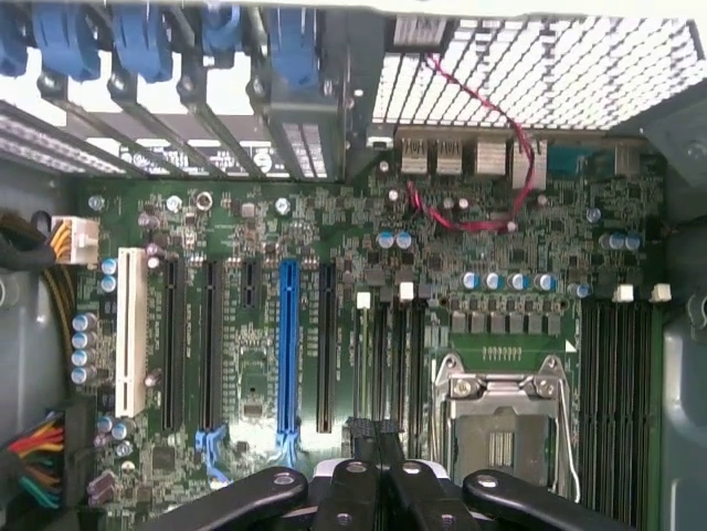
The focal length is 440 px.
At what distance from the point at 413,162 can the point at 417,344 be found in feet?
0.318

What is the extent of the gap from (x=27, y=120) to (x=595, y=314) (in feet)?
0.892

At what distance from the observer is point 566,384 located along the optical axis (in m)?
0.238

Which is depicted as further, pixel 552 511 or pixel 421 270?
pixel 421 270

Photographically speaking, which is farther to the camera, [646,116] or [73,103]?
[646,116]

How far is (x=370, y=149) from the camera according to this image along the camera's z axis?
22.9 centimetres

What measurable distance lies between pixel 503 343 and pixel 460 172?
3.80 inches

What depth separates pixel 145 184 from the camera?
0.237 metres

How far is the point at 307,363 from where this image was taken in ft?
0.780

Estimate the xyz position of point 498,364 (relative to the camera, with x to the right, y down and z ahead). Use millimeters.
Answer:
(81, 52, 240)

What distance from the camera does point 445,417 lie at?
236 mm

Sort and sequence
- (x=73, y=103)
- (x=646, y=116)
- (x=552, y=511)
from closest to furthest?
(x=552, y=511) → (x=73, y=103) → (x=646, y=116)

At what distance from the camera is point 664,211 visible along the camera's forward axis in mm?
243

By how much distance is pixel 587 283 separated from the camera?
0.241 meters

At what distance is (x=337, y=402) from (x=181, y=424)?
85mm

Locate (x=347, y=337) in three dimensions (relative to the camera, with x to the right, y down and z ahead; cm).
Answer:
(-0.3, 3.7, 23.8)

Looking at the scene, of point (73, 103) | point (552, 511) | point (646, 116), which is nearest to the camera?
point (552, 511)

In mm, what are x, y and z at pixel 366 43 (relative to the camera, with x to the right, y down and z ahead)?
(4, -60, 115)

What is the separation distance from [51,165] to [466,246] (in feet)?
0.700

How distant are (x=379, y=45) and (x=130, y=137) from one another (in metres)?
0.106

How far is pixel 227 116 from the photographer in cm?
14.2

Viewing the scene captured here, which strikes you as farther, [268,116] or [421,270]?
[421,270]

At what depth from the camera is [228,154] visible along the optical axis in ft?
0.611
